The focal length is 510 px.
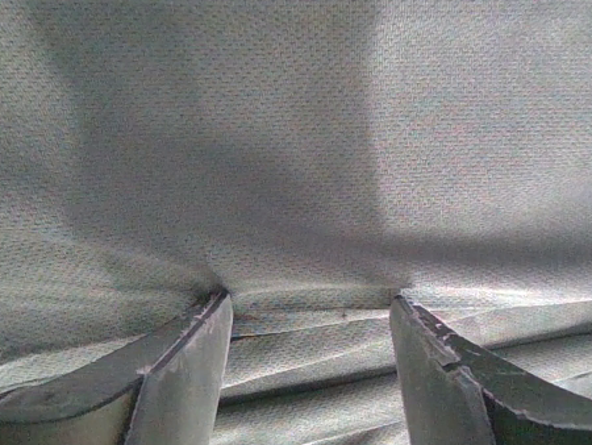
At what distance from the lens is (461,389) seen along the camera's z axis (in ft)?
0.27

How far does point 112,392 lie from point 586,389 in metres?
0.22

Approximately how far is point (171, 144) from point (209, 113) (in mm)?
12

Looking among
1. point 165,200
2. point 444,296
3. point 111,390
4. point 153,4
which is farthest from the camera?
point 444,296

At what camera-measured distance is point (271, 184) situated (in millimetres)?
133

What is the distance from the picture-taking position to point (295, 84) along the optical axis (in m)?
0.12

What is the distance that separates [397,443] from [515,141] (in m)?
0.14

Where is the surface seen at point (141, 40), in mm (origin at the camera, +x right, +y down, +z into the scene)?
(-32, -38, 109)

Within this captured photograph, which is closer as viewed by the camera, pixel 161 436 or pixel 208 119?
pixel 161 436

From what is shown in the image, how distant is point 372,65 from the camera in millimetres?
121

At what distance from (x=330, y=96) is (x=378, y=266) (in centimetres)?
5.6

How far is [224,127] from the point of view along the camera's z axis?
0.403ft

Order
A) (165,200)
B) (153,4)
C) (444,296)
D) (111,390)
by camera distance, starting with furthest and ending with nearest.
1. (444,296)
2. (165,200)
3. (153,4)
4. (111,390)

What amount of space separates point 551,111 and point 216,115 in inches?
3.52

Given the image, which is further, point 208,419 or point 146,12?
point 208,419

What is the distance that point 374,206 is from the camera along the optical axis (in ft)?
0.47

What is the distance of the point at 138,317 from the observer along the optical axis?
149 mm

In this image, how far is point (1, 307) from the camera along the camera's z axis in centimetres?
13.7

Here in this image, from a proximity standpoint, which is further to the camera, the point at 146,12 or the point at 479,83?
the point at 479,83

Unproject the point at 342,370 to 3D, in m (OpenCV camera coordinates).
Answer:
(0.017, 0.053, 0.182)

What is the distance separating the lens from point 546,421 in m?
0.06

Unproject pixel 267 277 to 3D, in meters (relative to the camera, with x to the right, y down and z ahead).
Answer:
(-0.008, 0.016, 0.146)

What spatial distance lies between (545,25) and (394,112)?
0.04 metres
